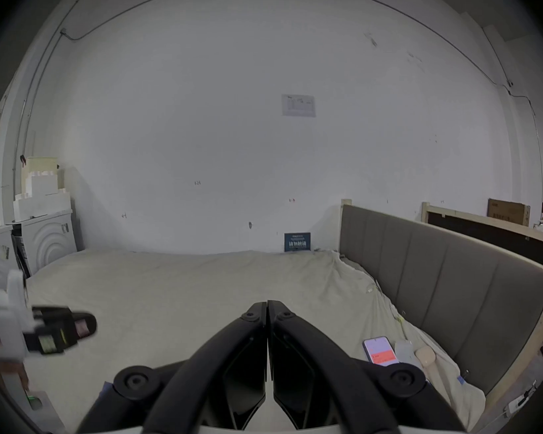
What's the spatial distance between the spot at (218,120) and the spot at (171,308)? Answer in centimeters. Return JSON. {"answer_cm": 109.2}
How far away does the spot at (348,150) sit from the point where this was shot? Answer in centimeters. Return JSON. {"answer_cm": 116.2}
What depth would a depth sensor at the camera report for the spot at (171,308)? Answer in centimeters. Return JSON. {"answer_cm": 56.1}
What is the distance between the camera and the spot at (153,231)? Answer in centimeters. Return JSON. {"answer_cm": 117.2}
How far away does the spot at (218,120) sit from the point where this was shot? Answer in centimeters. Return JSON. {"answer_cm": 108.7}
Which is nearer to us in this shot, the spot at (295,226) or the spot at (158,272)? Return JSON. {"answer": "spot at (158,272)"}
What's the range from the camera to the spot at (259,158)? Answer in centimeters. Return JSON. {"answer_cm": 114.3}
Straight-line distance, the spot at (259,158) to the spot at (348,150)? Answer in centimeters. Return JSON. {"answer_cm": 60.5}
